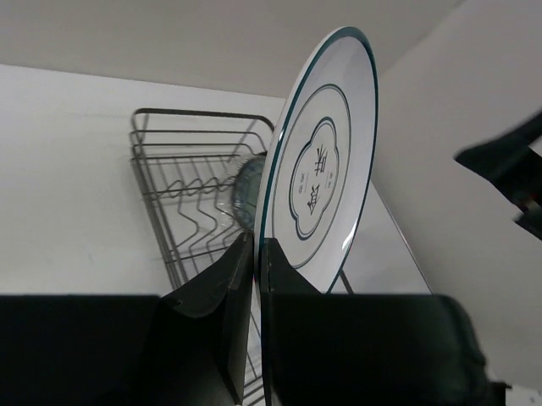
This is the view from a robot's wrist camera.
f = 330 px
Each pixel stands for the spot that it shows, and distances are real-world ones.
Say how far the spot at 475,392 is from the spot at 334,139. approximately 0.197 metres
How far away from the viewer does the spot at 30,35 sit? approximately 0.452 metres
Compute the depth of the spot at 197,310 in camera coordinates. approximately 0.068 metres
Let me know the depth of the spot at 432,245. approximately 0.901 metres
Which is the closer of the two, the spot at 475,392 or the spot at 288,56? the spot at 475,392
